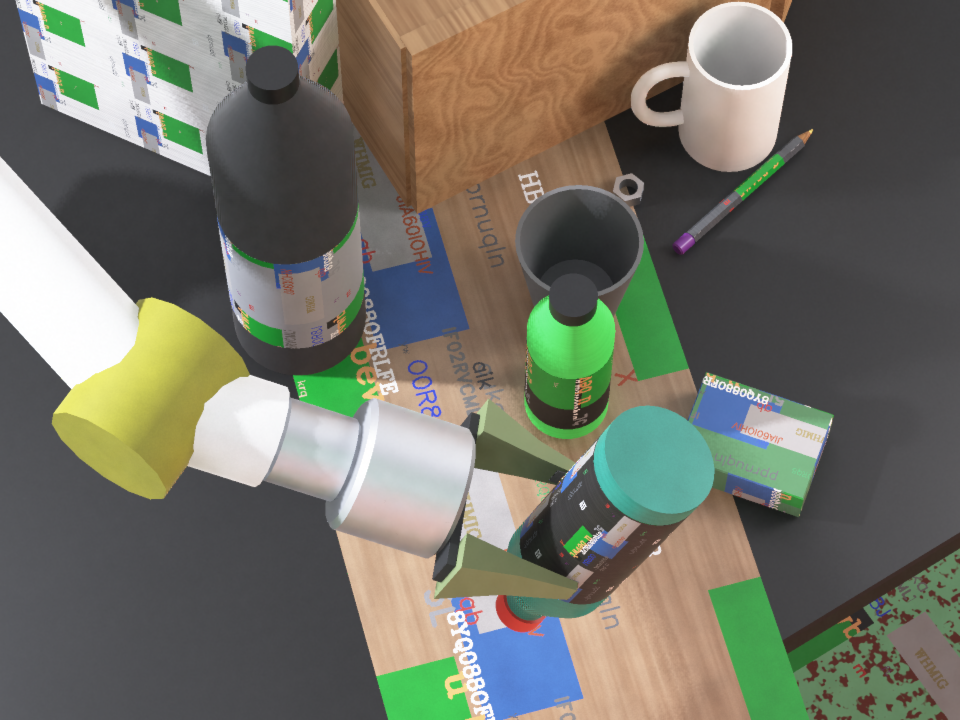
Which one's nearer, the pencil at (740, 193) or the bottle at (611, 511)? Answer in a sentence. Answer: The bottle is in front.
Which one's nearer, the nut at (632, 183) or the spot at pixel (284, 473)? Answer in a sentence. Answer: The spot at pixel (284, 473) is in front.
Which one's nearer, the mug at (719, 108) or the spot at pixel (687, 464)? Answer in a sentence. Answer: The spot at pixel (687, 464) is in front.
